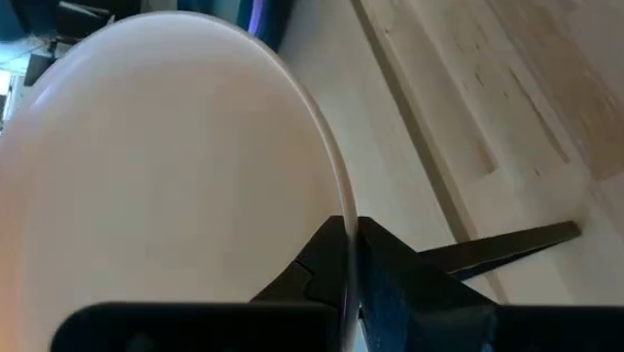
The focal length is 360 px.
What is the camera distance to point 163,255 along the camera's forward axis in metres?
0.148

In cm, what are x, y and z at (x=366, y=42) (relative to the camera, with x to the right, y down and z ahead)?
(3.4, -8.4, 22.1)

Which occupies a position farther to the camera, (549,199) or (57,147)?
(549,199)

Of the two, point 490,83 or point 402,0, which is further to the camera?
point 402,0

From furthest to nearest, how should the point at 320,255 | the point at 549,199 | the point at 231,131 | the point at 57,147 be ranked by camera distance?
the point at 549,199
the point at 57,147
the point at 231,131
the point at 320,255

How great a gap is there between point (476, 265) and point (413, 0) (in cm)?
33.1

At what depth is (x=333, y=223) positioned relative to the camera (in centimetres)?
9.8

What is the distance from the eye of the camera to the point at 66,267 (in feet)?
0.519

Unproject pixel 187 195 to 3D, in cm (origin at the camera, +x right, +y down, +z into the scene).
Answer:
(-5.0, 0.8, 14.5)

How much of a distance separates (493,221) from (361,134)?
0.157 m

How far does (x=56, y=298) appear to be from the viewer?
0.512ft

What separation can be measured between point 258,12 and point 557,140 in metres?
0.243

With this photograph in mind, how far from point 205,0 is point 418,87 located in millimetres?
253

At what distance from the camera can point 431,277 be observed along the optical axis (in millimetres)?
68

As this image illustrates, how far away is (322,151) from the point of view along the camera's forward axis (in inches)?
4.37

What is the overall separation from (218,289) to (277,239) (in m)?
0.034

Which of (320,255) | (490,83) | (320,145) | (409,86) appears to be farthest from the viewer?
(409,86)

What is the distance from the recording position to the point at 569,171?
250 mm

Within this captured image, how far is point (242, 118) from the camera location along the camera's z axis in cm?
13.2

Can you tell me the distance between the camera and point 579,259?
0.790ft

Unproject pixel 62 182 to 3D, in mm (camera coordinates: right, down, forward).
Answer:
(-113, 3, 163)

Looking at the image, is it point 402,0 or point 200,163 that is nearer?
point 200,163

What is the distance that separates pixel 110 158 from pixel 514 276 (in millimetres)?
289
